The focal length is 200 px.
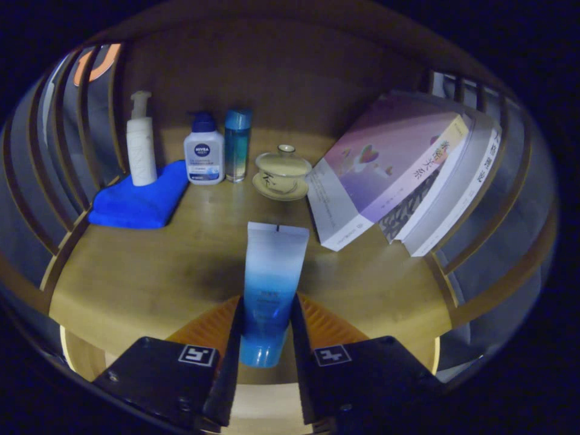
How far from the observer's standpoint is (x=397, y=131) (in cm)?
17.8

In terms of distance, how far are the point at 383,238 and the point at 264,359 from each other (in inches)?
9.78

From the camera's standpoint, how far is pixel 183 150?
28.7cm

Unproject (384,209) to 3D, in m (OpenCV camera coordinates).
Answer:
(0.101, -0.010, 0.190)

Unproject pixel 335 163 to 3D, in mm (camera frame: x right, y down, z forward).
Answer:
(68, -91, 272)

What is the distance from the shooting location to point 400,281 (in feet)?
0.697

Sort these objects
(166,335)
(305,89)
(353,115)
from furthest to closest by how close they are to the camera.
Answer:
(353,115) > (305,89) > (166,335)

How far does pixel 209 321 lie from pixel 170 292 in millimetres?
94

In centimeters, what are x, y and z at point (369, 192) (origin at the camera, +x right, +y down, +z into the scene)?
(8.4, -3.0, 19.2)

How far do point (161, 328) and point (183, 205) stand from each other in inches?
7.80

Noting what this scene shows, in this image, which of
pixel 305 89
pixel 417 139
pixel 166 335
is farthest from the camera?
pixel 305 89

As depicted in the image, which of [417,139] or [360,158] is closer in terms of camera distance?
[417,139]

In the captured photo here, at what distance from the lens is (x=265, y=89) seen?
0.758 feet

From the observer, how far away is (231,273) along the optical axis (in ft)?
0.612

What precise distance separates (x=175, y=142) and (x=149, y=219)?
0.169 metres

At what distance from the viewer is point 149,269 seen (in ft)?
0.530

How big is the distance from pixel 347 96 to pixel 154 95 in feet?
1.041

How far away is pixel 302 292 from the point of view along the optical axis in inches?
7.25

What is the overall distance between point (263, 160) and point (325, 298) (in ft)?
0.731

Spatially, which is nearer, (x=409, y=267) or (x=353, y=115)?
(x=409, y=267)

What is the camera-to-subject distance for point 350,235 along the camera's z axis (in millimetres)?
216

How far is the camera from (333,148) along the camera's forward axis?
292 millimetres

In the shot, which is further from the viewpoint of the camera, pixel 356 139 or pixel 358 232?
pixel 356 139
